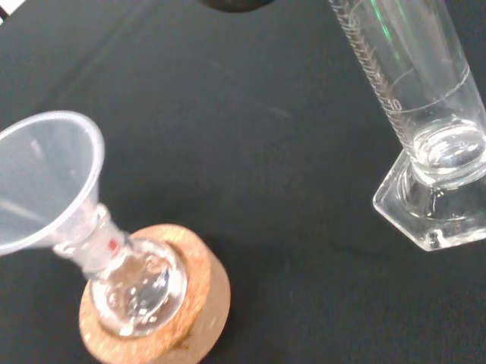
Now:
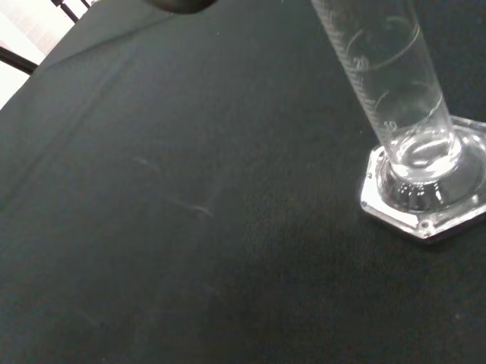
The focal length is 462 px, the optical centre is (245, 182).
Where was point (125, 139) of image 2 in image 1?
[196, 43]
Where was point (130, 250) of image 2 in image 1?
[213, 134]
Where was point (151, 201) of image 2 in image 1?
[229, 99]
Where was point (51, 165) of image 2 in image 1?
[117, 53]
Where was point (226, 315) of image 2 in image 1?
[305, 187]
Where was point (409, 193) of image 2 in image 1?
moved
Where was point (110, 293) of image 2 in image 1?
[199, 163]
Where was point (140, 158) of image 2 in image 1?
[214, 62]
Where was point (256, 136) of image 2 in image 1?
[327, 61]
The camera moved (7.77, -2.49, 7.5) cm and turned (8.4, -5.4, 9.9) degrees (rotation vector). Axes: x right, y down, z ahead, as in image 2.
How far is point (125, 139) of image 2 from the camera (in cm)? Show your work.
Same point in image 1: (196, 43)
Lens distortion: small
Without the rotation = (196, 43) rotated by (-8.4, 5.4, -9.9) degrees = (224, 121)
Disparity in x = 224 - 125 = 99 px
Pixels from centre = 224 - 245 = -21 px
Depth = (focal length · move right - pixels from centre · move ahead) / disparity = (462 · 7.77 - (-21) · 7.5) / 99 = (3589.74 - (-157.5)) / 99 = 3747.24 / 99 = 37.9 cm
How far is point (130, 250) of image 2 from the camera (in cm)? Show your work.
Same point in image 1: (213, 134)
Lens distortion: small
Without the rotation = (213, 134) rotated by (-8.4, 5.4, -9.9) degrees = (255, 204)
Disparity in x = 255 - 130 = 125 px
Pixels from centre = 255 - 245 = 10 px
Depth = (focal length · move right - pixels from centre · move ahead) / disparity = (462 · 7.77 - 10 · 7.5) / 125 = (3589.74 - 75) / 125 = 3514.74 / 125 = 28.1 cm
